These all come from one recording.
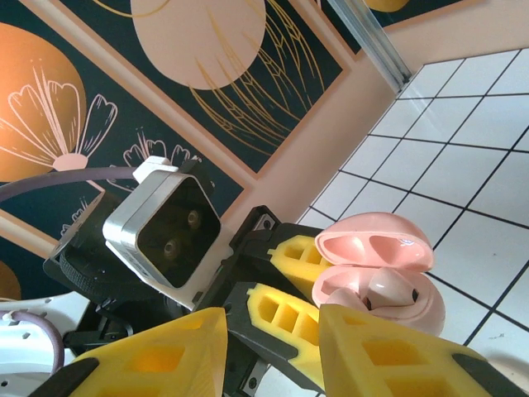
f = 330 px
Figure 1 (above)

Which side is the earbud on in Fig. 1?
right
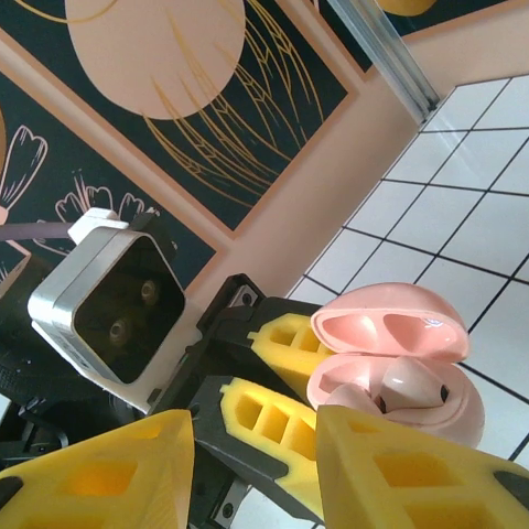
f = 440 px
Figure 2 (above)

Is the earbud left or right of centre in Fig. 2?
right
